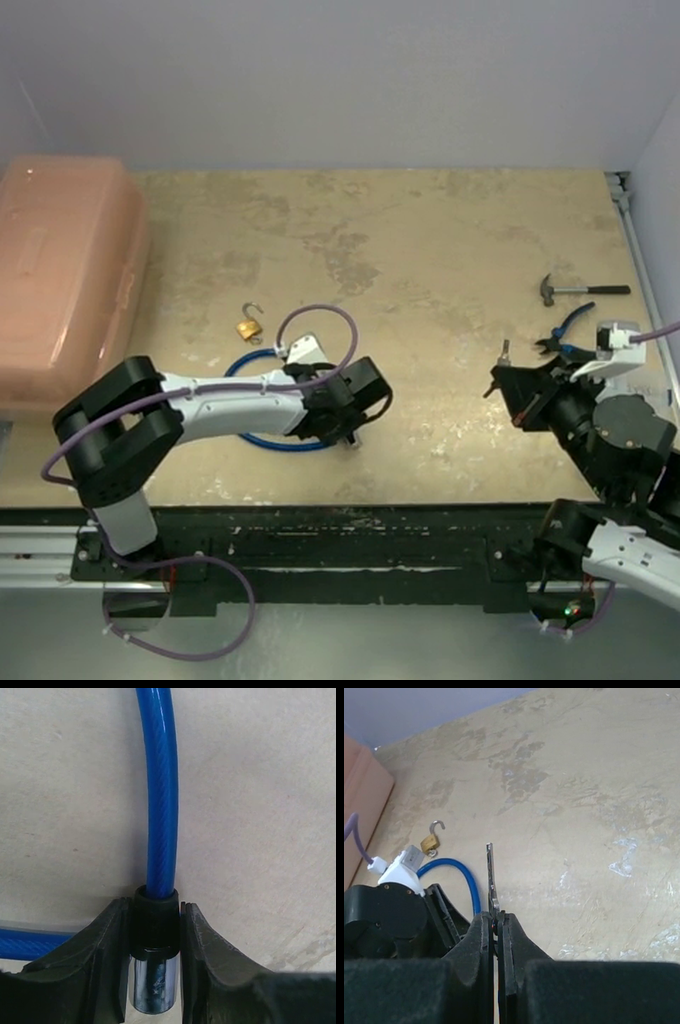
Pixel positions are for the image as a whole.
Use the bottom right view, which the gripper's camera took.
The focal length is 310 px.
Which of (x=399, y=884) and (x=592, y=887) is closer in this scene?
(x=399, y=884)

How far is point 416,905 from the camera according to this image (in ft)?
0.88

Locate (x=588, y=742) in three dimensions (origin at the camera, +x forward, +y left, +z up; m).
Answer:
(0.544, -0.135, 0.201)

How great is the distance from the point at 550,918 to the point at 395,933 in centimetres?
24.0

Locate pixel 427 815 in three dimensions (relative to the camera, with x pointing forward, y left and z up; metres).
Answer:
(0.666, 0.187, 0.089)

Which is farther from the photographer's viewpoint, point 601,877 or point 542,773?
point 542,773

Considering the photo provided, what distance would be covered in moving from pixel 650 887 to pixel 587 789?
19.3 centimetres

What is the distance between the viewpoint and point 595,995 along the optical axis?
0.105ft

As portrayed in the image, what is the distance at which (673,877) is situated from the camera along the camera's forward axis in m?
0.38

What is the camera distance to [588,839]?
0.46m

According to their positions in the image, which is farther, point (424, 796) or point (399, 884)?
point (424, 796)

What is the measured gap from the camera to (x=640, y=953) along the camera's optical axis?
0.35 metres

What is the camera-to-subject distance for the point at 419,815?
67.9 centimetres

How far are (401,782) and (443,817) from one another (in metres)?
0.23

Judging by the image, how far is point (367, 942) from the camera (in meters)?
0.24

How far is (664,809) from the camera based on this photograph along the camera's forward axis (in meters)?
0.42

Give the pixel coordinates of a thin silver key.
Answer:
(491, 879)

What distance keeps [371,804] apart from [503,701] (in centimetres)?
40.3
